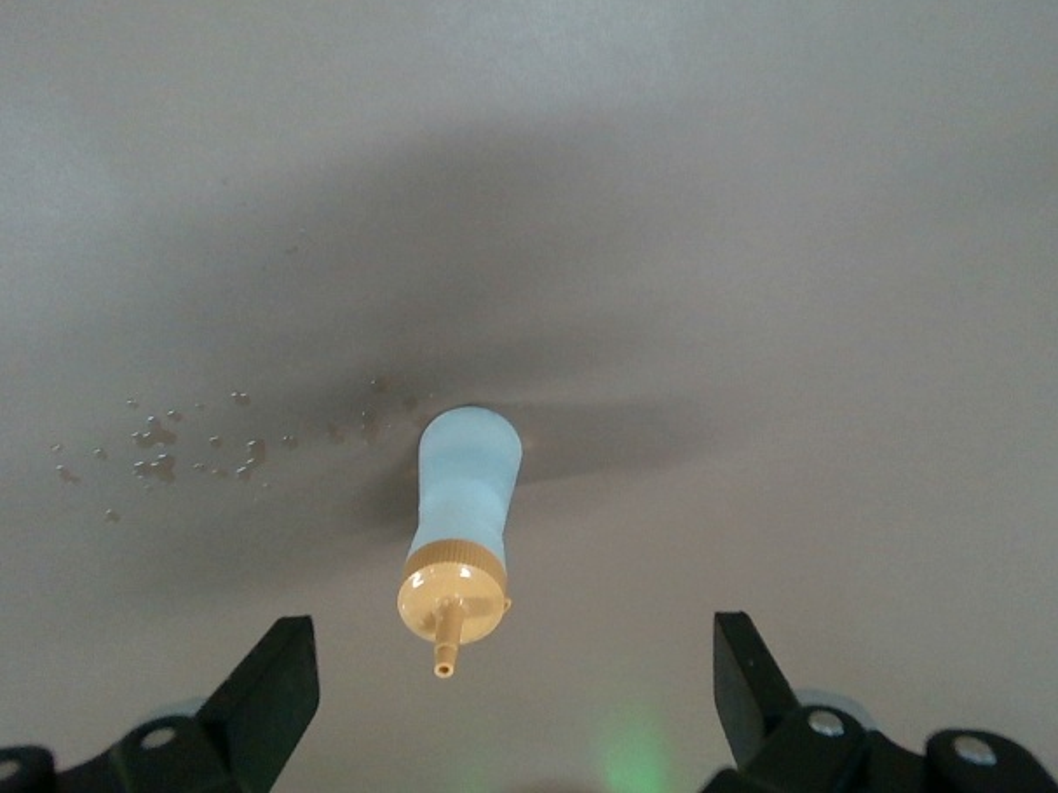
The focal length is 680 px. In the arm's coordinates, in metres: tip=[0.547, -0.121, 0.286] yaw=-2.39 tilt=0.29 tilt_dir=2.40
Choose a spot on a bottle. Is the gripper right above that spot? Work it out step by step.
Bottle: at (462, 521)
Spot straight below the gripper: (527, 289)
Error right in the picture ≈ -0.037 m
Error up in the picture ≈ -0.090 m
Picture right, in the arm's axes = (cos(yaw), sin(yaw)) = (cos(-2.39), sin(-2.39)) = (-0.731, -0.683)
Picture up, in the arm's axes = (-sin(yaw), cos(yaw)) = (0.683, -0.731)
Move = error right × picture right + error up × picture up = -0.037 × (-0.731, -0.683) + (-0.090) × (0.683, -0.731) = (-0.034, 0.091) m
New position = tip + move = (0.547, -0.121) + (-0.034, 0.091) = (0.513, -0.030) m
Distance to move = √((-0.034)² + 0.091²) = 0.097 m
Lined up (within 0.02 m)? 0.097 ≥ 0.02, so no
